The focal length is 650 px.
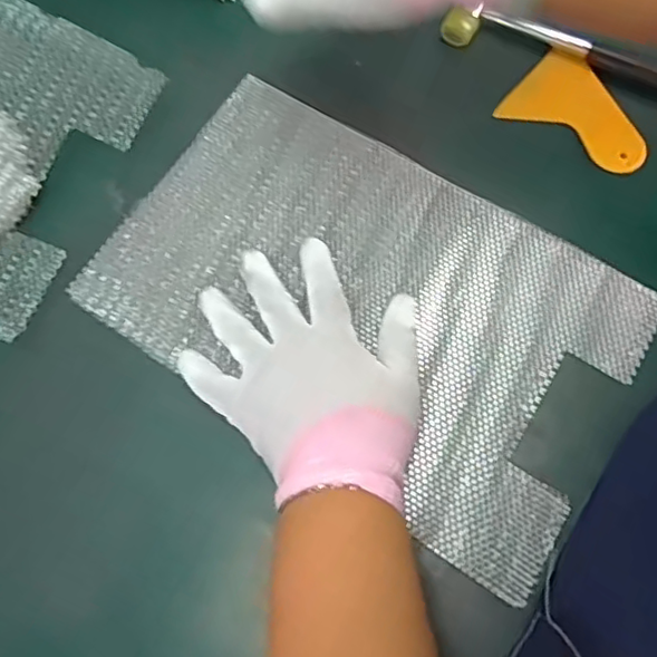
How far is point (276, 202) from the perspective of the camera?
0.444m

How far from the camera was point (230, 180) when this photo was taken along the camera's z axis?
17.76 inches

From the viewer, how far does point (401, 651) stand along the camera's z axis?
1.022 feet

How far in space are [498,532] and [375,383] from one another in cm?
10.7

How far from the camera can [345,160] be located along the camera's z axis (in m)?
0.441

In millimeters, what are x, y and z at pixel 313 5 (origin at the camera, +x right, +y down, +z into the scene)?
(-7, -167, 315)

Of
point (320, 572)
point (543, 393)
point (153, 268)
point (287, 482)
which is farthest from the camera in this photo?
point (153, 268)

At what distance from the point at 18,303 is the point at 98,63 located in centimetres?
16.5

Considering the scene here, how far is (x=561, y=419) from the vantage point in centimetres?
39.0

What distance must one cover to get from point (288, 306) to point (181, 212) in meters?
0.109

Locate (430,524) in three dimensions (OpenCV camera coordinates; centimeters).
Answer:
(5.8, 10.6, 38.3)

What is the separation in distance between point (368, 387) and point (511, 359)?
0.096 metres

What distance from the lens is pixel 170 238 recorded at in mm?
446

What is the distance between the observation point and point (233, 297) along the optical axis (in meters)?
0.432

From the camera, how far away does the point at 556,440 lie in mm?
387

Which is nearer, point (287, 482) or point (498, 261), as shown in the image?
point (287, 482)

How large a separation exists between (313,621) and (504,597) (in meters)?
0.119

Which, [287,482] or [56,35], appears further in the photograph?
[56,35]

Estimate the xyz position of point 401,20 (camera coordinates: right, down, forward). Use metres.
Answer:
(0.037, -0.158, 0.312)

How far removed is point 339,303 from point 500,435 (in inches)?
4.83

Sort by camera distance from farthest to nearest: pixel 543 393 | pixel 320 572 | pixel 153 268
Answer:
pixel 153 268, pixel 543 393, pixel 320 572

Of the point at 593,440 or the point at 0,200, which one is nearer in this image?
the point at 593,440

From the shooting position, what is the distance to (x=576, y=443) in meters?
0.386
